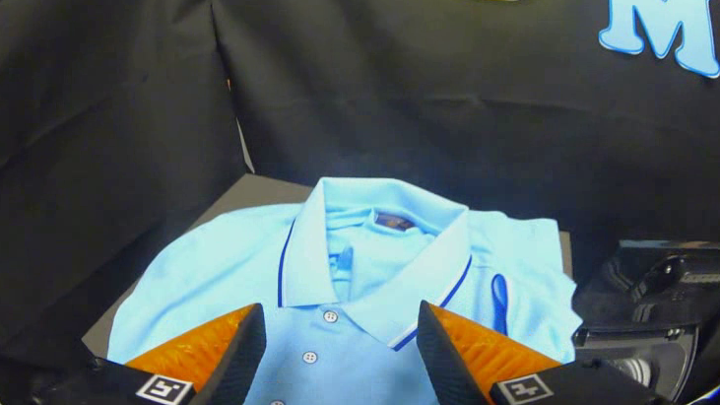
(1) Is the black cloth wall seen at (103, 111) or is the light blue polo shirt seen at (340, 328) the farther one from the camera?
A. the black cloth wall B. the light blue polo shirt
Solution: A
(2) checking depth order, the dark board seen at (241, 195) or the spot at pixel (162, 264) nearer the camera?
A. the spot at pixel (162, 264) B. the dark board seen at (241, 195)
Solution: A
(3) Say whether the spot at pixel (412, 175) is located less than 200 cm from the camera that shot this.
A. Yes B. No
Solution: A
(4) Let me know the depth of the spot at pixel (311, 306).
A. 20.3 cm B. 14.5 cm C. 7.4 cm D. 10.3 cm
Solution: A
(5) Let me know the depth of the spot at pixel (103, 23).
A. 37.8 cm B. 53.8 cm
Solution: A
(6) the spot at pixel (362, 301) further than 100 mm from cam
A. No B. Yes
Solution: B
